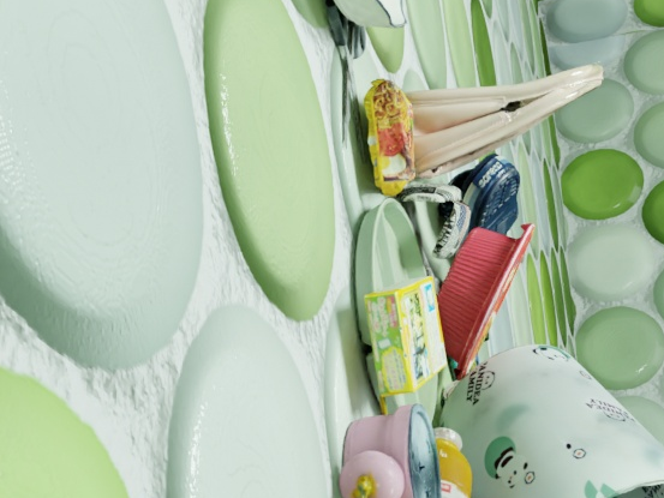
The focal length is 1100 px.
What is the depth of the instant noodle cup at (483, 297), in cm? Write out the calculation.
Opposite edges: (529, 223), (454, 378)
True span ≈ 19.2 cm
Span in pixels = √((529 - 454)² + (378 - 223)²) = 172 px
Depth = focal length × true span / span in pixels = 1100 × 19.2 / 172 = 122.8 cm
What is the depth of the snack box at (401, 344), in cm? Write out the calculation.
Opposite edges: (398, 288), (413, 392)
True span ≈ 9.3 cm
Span in pixels = √((413 - 398)² + (392 - 288)²) = 105 px
Depth = focal length × true span / span in pixels = 1100 × 9.3 / 105 = 97.4 cm
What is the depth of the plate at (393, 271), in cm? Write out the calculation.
Opposite edges: (392, 199), (430, 419)
True span ≈ 21.6 cm
Span in pixels = √((430 - 392)² + (419 - 199)²) = 223 px
Depth = focal length × true span / span in pixels = 1100 × 21.6 / 223 = 106.5 cm
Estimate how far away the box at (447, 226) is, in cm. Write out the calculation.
Opposite edges: (411, 185), (454, 254)
True span ≈ 8.8 cm
Span in pixels = √((454 - 411)² + (254 - 185)²) = 81 px
Depth = focal length × true span / span in pixels = 1100 × 8.8 / 81 = 119.5 cm
